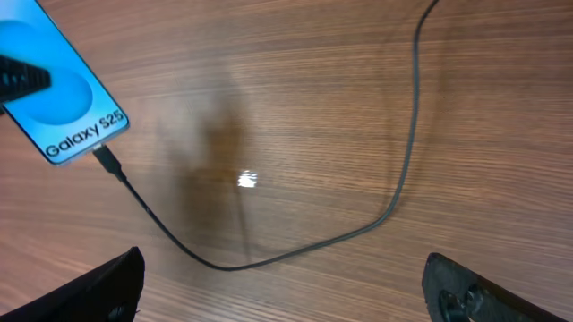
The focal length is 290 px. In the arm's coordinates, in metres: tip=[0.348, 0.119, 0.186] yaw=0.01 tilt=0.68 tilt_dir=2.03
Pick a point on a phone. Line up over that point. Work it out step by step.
Phone: at (63, 107)
Going straight down, the gripper lands at: (351, 230)
Offset right in the picture ≈ -0.206 m
Offset up in the picture ≈ 0.098 m
Picture right, in the arm's axes = (cos(yaw), sin(yaw)) = (cos(0.01), sin(0.01)) = (1.000, 0.010)
Picture up, in the arm's axes = (-sin(yaw), cos(yaw)) = (-0.010, 1.000)
Move = offset right × picture right + offset up × picture up = -0.206 × (1.000, 0.010) + 0.098 × (-0.010, 1.000) = (-0.207, 0.096) m
Target = tip + move = (0.348, 0.119) + (-0.207, 0.096) = (0.141, 0.215) m
Length of the move = √((-0.207)² + 0.096²) = 0.228 m
Lined up before moving (within 0.02 m)? 0.228 ≥ 0.02, so no
